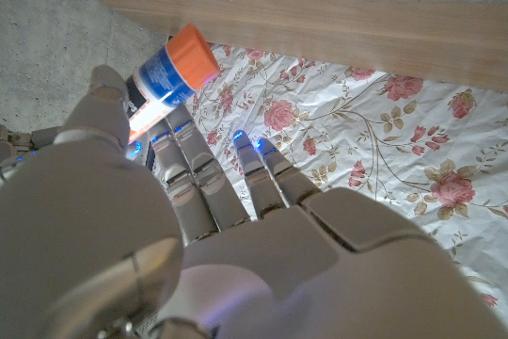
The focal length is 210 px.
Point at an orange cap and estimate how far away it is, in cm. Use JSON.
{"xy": [188, 51], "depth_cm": 9.8}
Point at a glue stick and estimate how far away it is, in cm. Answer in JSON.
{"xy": [176, 72], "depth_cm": 10.2}
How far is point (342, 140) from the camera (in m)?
0.493
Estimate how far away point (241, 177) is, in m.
0.663
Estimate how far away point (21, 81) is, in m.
0.576
